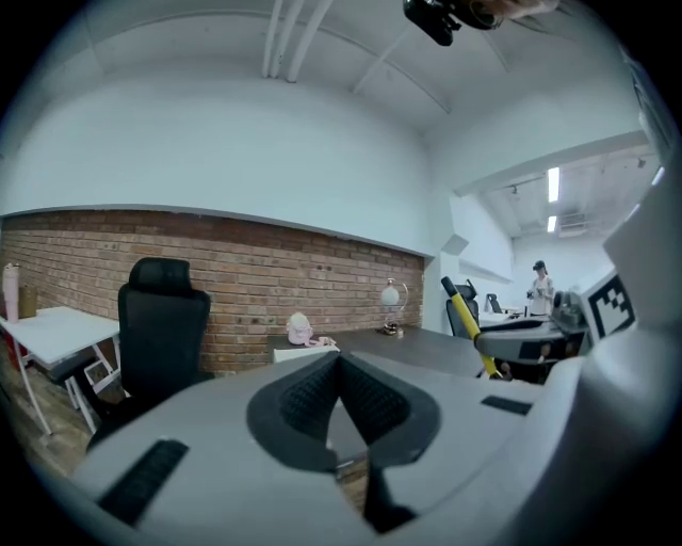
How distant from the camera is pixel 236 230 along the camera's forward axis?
2.723 ft

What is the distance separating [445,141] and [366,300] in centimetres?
217.1

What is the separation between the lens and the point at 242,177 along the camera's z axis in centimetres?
73.4

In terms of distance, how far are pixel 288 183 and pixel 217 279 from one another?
684 millimetres

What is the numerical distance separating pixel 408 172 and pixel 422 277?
1091 mm

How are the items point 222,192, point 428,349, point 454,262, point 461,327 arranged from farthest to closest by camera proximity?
point 454,262
point 461,327
point 428,349
point 222,192

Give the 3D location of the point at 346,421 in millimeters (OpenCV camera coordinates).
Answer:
(14, 365, 309)

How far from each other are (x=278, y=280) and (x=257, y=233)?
1.043 ft

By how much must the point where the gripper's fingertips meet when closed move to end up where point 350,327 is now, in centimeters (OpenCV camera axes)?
(5.8, 35.0, 102.2)

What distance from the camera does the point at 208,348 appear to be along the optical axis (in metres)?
0.71

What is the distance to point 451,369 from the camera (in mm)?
542

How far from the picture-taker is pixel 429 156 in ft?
5.41

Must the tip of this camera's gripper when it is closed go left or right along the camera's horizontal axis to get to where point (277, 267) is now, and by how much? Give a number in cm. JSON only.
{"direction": "left", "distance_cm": 39.1}

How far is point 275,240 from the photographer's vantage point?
937 millimetres

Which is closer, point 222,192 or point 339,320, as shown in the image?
point 222,192

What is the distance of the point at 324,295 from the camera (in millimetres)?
1062

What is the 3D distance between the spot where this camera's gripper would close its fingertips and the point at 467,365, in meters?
0.80

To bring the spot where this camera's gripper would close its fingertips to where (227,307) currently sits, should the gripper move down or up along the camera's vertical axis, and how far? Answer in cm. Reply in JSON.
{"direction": "down", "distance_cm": 14.5}

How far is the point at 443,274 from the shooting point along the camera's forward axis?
1420 millimetres

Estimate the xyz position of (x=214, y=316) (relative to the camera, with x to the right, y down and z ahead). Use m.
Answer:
(-0.705, 0.244, 0.748)

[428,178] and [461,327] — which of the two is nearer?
[461,327]

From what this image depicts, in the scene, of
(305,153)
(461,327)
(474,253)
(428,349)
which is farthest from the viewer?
(474,253)

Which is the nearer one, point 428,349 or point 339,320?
point 428,349

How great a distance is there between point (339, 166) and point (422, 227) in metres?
0.93

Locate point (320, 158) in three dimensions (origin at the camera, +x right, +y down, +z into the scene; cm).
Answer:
(-14.2, -78.1, 96.0)

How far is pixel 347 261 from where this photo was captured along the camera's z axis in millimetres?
1163

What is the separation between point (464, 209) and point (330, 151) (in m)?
1.55
